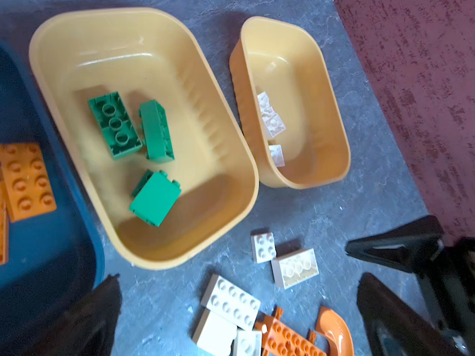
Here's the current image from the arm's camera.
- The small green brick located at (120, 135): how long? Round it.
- about 7 cm
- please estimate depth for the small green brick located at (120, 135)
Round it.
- about 27 cm
